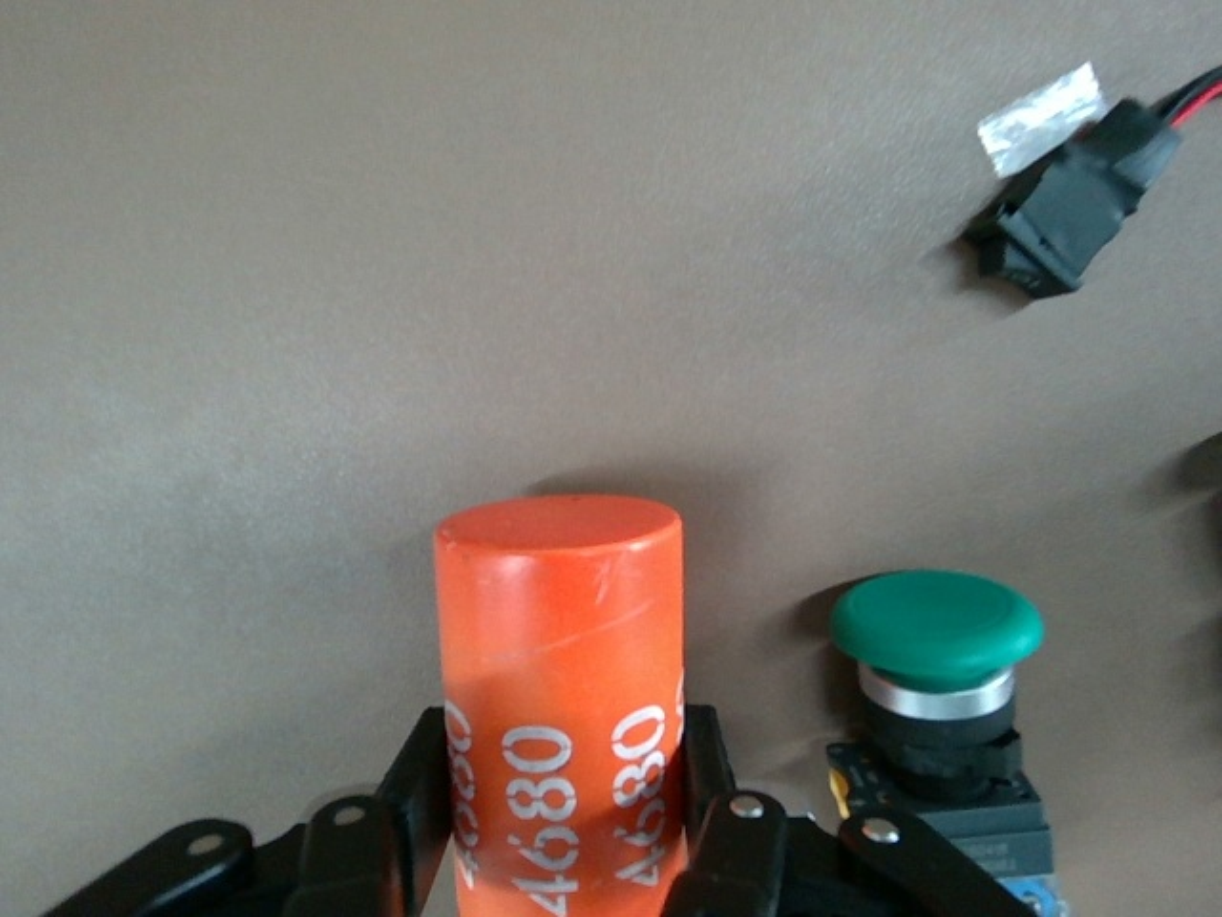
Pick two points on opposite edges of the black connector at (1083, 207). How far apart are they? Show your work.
Physical size ≈ 2.0 cm
Edge pixels: (1035, 162), (1114, 235)
Size in pixels = √((1114 − 1035)² + (235 − 162)²) = 108 px
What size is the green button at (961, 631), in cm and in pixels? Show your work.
Physical size ≈ 3.8 cm
Edge pixels: (833, 631), (1041, 631)
Size in pixels = 1041 − 833 = 208 px
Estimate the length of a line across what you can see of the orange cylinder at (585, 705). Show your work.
Physical size ≈ 4.1 cm
Edge pixels: (447, 707), (682, 704)
Size in pixels = √((682 − 447)² + (707 − 704)²) = 235 px
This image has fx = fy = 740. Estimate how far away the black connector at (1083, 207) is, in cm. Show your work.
Distance = focal length × physical size ÷ size in pixels = 740 × 2.0 ÷ 108 = 13.7 cm
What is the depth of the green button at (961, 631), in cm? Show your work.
Distance = focal length × physical size ÷ size in pixels = 740 × 3.8 ÷ 208 = 13.5 cm
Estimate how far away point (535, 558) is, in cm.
11.4
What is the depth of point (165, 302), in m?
0.161
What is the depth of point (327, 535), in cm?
16.6
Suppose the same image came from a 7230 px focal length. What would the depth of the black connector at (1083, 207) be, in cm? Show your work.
Distance = focal length × physical size ÷ size in pixels = 7230 × 2.0 ÷ 108 = 133.9 cm
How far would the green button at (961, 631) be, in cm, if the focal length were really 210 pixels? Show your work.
Distance = focal length × physical size ÷ size in pixels = 210 × 3.8 ÷ 208 = 3.8 cm
